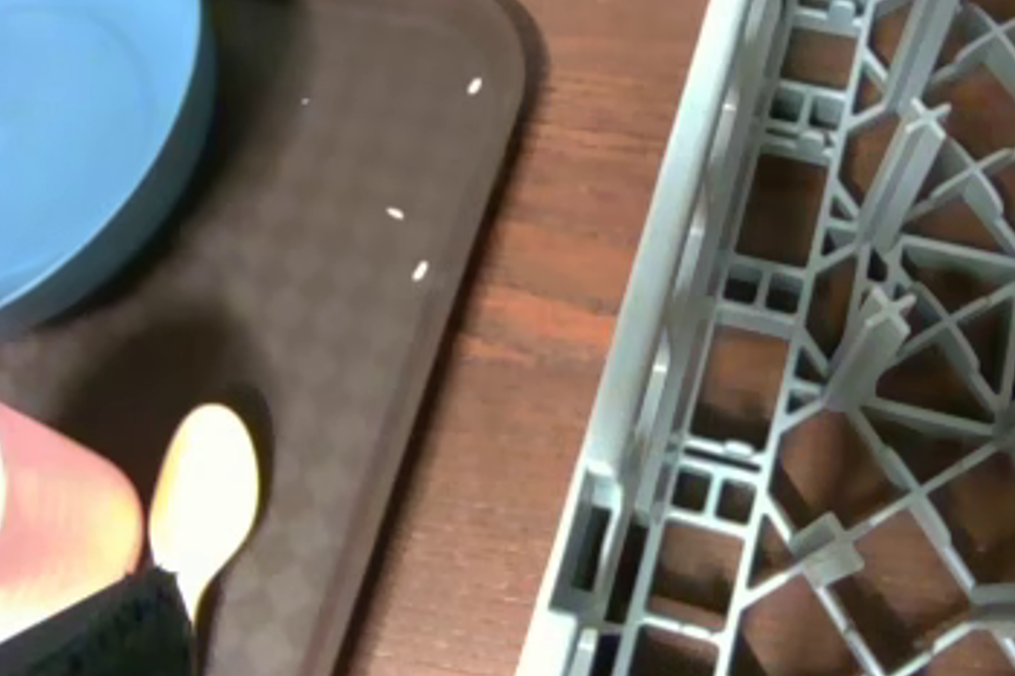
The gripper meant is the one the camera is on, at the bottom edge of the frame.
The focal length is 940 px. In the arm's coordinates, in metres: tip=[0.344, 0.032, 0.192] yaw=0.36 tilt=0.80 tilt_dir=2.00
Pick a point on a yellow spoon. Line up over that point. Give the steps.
Yellow spoon: pixel (201, 512)
Where the gripper would land: (682, 661)
Offset right in the image: about -0.150 m
Offset up in the image: about 0.042 m
Image right, in the arm's axes = (cos(yaw), sin(yaw)) = (cos(0.36), sin(0.36)) = (0.936, 0.352)
Image up, in the arm's axes = (-sin(yaw), cos(yaw)) = (-0.352, 0.936)
Move = offset right * image right + offset up * image up = -0.150 * (0.936, 0.352) + 0.042 * (-0.352, 0.936) = (-0.155, -0.013) m
New position = tip + move = (0.344, 0.032) + (-0.155, -0.013) = (0.189, 0.019) m
Length of the move = sqrt((-0.155)^2 + (-0.013)^2) = 0.156 m
Lined up already (within 0.02 m)? 0.156 >= 0.02, so no
